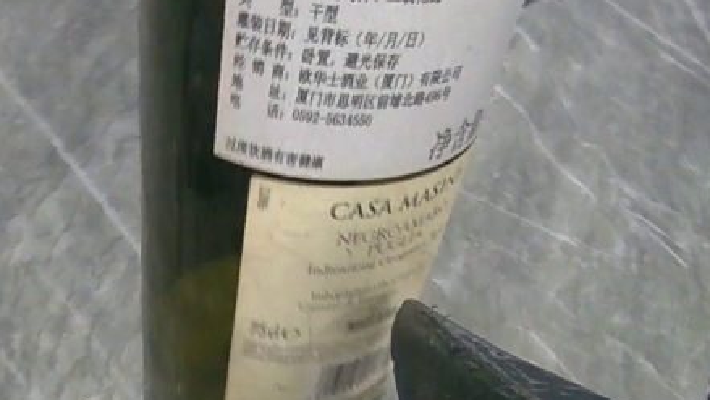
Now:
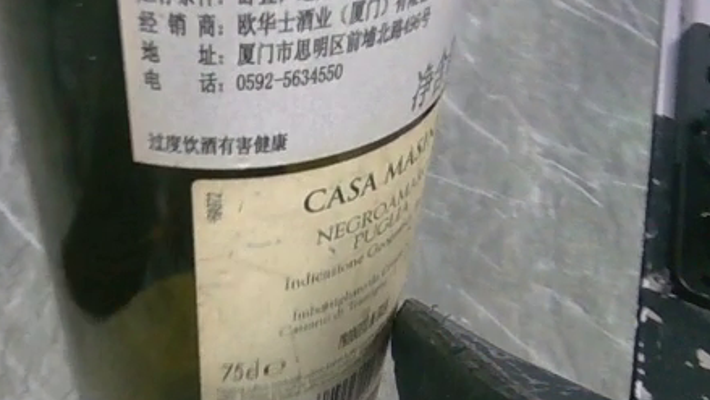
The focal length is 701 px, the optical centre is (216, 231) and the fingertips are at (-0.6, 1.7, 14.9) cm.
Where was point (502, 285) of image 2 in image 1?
[574, 333]
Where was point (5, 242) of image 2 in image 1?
[100, 232]
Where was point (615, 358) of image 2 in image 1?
out of view
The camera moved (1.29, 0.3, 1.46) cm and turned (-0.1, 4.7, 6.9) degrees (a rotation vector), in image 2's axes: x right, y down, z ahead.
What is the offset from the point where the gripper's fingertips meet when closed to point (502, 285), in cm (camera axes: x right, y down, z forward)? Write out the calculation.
In image 1: (574, 333)
Lens distortion: small, but the point shifts too little to triangulate reliably
Estimated depth ~ 33.1 cm
Right of the camera = (x - centre x) * depth / focal length = (502 - 216) * 33.1 / 701 = 13.5 cm
Down from the camera = (y - centre y) * depth / focal length = (285 - 231) * 33.1 / 701 = 2.5 cm
From the fingertips = (right, down, depth) - fingertips = (13.5, 2.5, 33.1) - (-0.6, 1.7, 14.9) = (14.1, 0.8, 18.2) cm
Between the fingers? no
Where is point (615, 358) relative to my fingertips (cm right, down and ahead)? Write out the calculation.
In image 1: out of view, so can't triangulate
Estimated depth ~ 32.0 cm
Right of the camera ~ 18.4 cm
Down from the camera ~ 5.9 cm
From the fingertips = (right, down, depth) - fingertips = (18.4, 5.9, 32.0) - (-0.6, 1.7, 14.9) = (19.0, 4.2, 17.1) cm
Between the fingers? no
